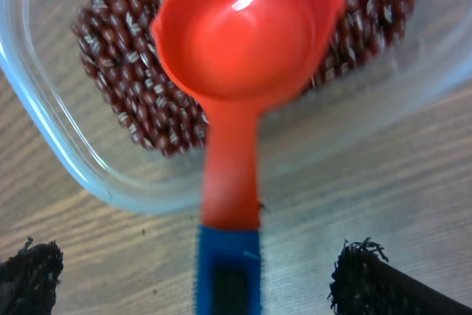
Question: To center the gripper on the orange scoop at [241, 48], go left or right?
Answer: right

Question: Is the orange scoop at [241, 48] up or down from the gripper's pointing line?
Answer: up

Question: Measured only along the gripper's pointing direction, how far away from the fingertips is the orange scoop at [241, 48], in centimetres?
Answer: around 5.6 cm

